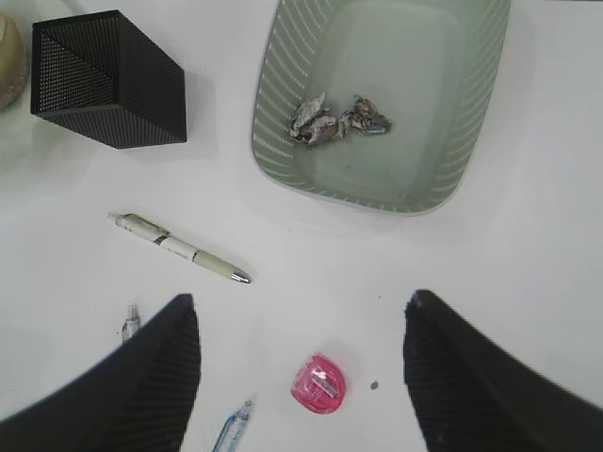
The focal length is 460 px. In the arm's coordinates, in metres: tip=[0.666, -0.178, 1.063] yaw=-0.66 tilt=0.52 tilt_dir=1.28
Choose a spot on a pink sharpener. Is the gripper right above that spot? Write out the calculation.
Pink sharpener: pixel (319, 384)
Going straight down, the gripper lands at: (358, 253)
Offset right in the picture ≈ -0.032 m
Offset up in the picture ≈ -0.102 m
Picture right, in the arm's axes = (cos(yaw), sin(yaw)) = (cos(-0.66), sin(-0.66)) = (0.790, -0.613)
Picture up, in the arm's axes = (-sin(yaw), cos(yaw)) = (0.613, 0.790)
Move = offset right × picture right + offset up × picture up = -0.032 × (0.790, -0.613) + (-0.102) × (0.613, 0.790) = (-0.088, -0.061) m
Target = tip + move = (0.666, -0.178) + (-0.088, -0.061) = (0.578, -0.239) m
Distance to move = √((-0.088)² + (-0.061)²) = 0.107 m
Lined up (within 0.02 m)? 0.107 ≥ 0.02, so no
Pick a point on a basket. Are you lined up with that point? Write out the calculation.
Basket: pixel (284, 113)
Going straight down, the gripper lands at: (358, 253)
Offset right in the picture ≈ -0.059 m
Offset up in the picture ≈ 0.118 m
Picture right, in the arm's axes = (cos(yaw), sin(yaw)) = (cos(-0.66), sin(-0.66)) = (0.790, -0.613)
Picture up, in the arm's axes = (-sin(yaw), cos(yaw)) = (0.613, 0.790)
Move = offset right × picture right + offset up × picture up = -0.059 × (0.790, -0.613) + 0.118 × (0.613, 0.790) = (0.026, 0.129) m
Target = tip + move = (0.666, -0.178) + (0.026, 0.129) = (0.692, -0.049) m
Distance to move = √(0.026² + 0.129²) = 0.132 m
Lined up (within 0.02 m)? 0.132 ≥ 0.02, so no
